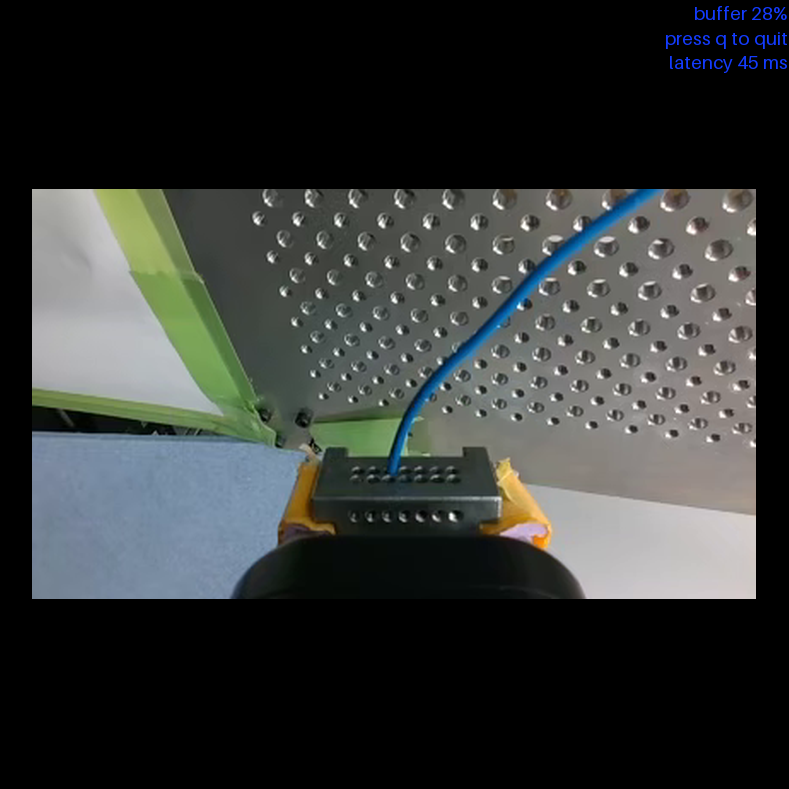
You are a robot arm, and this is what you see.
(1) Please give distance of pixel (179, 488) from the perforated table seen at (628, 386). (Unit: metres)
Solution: 0.366
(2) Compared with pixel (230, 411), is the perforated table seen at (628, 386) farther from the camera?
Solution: No.
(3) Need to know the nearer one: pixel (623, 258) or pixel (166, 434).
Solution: pixel (623, 258)
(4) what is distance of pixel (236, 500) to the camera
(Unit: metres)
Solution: 0.453
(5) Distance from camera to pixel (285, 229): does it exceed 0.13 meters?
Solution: Yes.
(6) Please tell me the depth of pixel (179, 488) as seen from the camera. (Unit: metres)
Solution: 0.447
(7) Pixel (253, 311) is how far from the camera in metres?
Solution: 0.290
